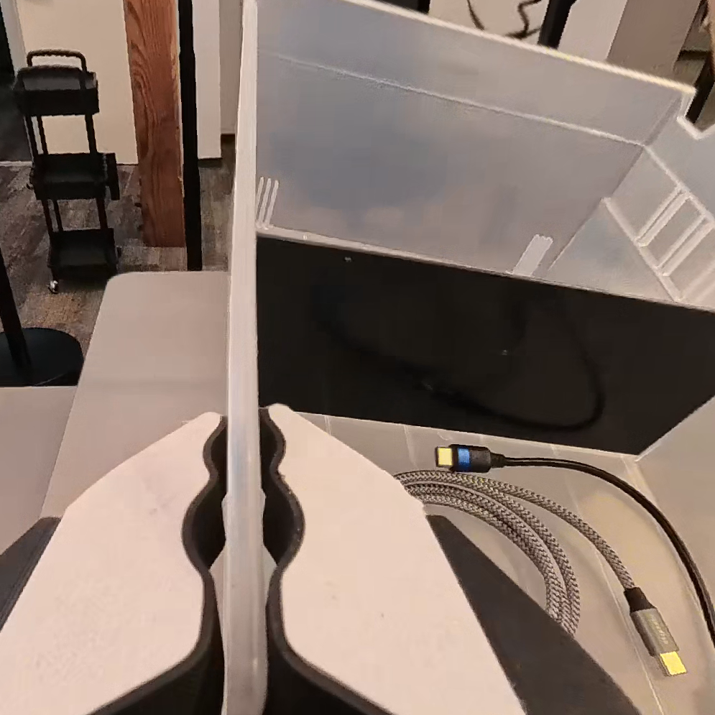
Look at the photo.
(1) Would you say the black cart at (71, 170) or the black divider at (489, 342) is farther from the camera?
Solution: The black cart
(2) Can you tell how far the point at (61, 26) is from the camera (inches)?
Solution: Around 133 inches
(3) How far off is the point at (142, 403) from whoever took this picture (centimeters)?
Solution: Around 37 centimeters
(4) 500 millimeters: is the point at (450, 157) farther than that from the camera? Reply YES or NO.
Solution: NO
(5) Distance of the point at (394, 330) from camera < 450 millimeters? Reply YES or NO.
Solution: YES
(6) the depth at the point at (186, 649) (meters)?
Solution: Around 0.06 meters
